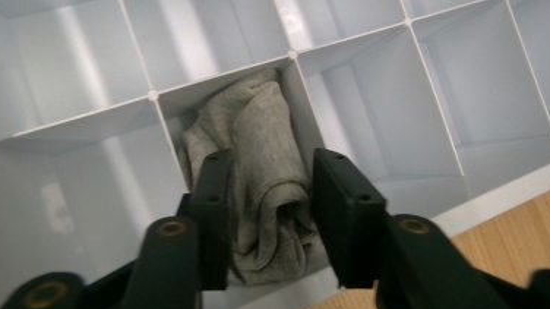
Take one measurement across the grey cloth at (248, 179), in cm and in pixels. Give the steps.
Real span ≈ 7.4 cm
Endpoints: (221, 93), (280, 279)
Apparent span = √((280 − 221)² + (279 − 93)²) = 195 px
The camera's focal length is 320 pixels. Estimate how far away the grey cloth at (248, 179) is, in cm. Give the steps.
Depth = focal length × real span / apparent span = 320 × 7.4 / 195 = 12.1 cm
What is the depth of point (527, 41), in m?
0.199
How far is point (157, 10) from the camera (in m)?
0.174
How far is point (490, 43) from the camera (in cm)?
16.8
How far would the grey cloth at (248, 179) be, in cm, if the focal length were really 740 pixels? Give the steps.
Depth = focal length × real span / apparent span = 740 × 7.4 / 195 = 28.1 cm
